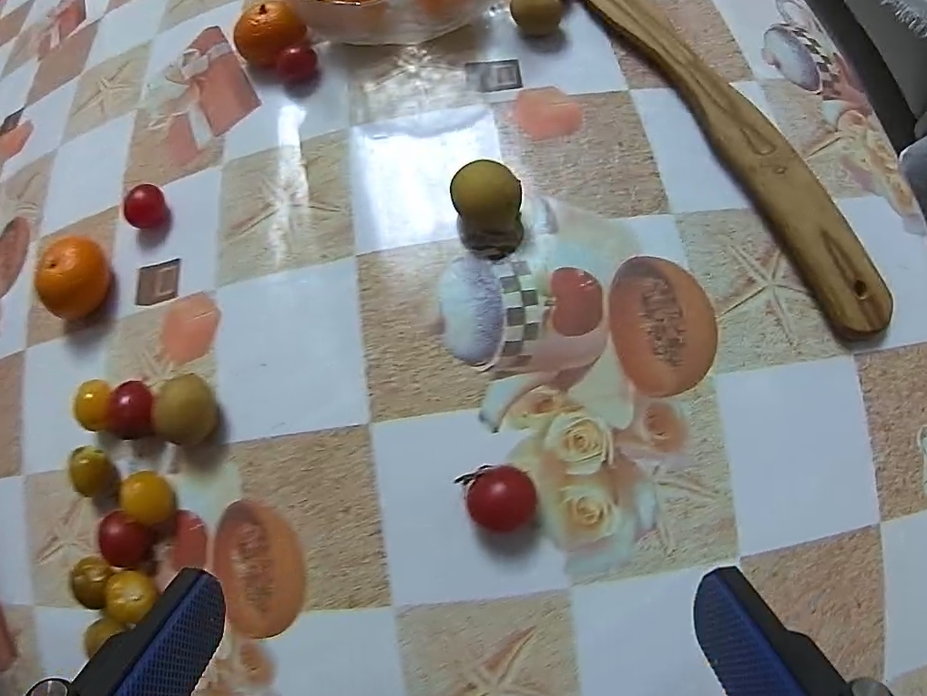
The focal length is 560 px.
If the small yellow fruit at <144, 497> is nudged a bit to the right in the camera view, does the horizontal gap between it and the tomato at <498, 493> shrink?
Answer:
Yes.
Which of the orange at <73, 271> or the tomato at <498, 493> survives longer if the picture is cropped upward from its bottom?
Answer:
The orange.
In a left-to-right scan of the image, is the orange at <73, 271> met after or before the midpoint?
Answer:
Before.
If air were blown at the small yellow fruit at <144, 497> from the photo's middle outward, which way would the small yellow fruit at <144, 497> be pushed, left or right?
Answer:
Left.
Would the horizontal pixel coordinate of the centre be larger than that of the orange at <73, 271>?
Answer:
Yes.
